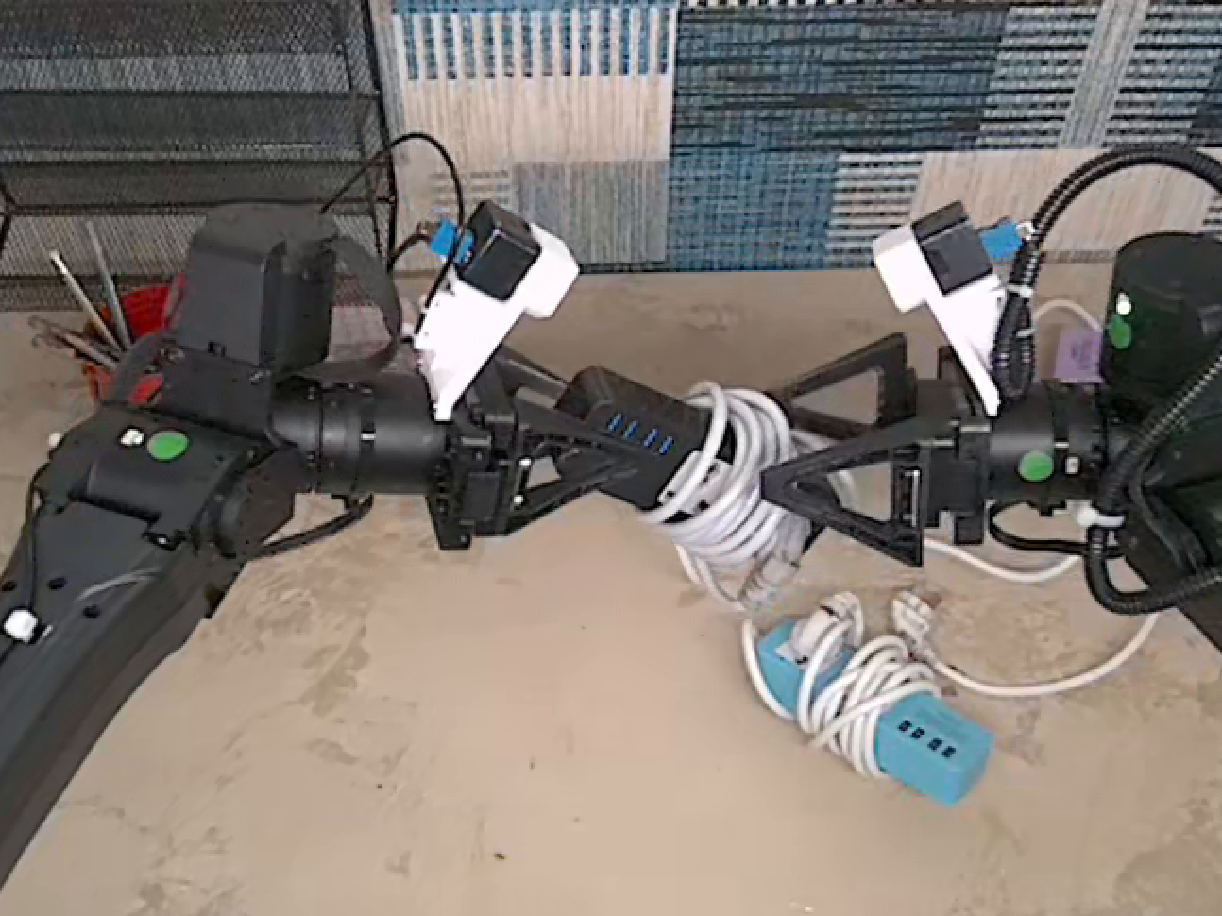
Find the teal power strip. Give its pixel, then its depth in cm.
(928, 748), 88.9 cm
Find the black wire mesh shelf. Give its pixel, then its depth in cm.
(36, 59), 110.2 cm
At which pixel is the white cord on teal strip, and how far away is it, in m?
(826, 673), 0.915 m
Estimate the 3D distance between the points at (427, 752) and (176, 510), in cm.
45.7
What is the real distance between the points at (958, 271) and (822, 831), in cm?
43.3
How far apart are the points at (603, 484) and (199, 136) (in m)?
0.62
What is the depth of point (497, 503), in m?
0.65
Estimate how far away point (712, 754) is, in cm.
94.6
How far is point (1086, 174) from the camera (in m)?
0.64
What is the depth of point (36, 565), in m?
0.52
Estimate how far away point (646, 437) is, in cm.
68.9
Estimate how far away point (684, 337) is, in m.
1.21
